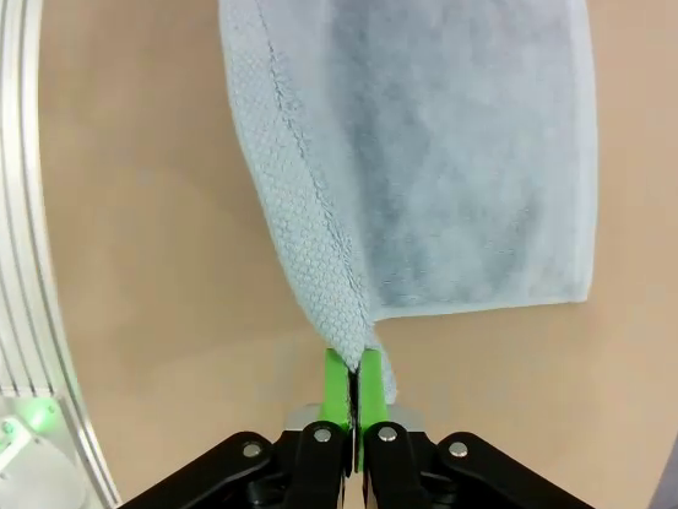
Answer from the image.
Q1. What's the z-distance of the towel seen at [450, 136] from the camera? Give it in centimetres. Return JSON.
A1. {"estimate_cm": 27.5}

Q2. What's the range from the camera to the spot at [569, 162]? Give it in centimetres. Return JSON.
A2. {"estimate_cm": 28.7}

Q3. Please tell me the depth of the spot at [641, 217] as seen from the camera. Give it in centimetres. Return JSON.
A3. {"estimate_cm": 30.5}

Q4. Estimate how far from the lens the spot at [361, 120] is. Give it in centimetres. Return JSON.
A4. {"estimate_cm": 26.7}

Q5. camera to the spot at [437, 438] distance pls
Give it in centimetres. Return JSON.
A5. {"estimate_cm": 33.0}

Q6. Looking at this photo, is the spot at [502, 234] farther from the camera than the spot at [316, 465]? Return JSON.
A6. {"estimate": true}

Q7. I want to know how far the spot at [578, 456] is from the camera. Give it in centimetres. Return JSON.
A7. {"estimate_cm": 35.8}

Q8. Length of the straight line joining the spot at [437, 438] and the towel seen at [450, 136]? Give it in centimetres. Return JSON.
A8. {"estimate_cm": 23.0}

